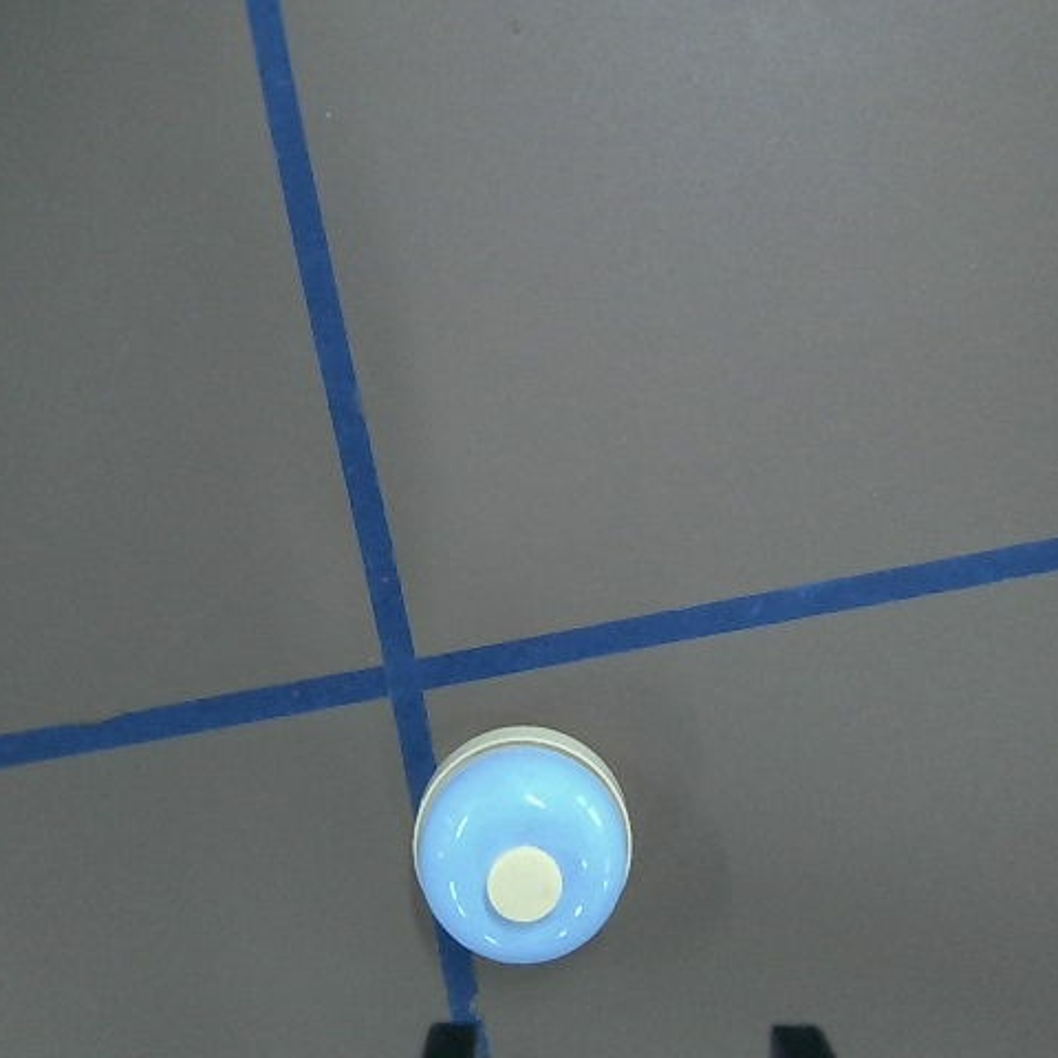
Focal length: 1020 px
### For a two-finger grasp, how wide is the light-blue bell at (521,847)? Tell me briefly.
Width-wise, the light-blue bell at (521,847) comes in at 2.4 in.

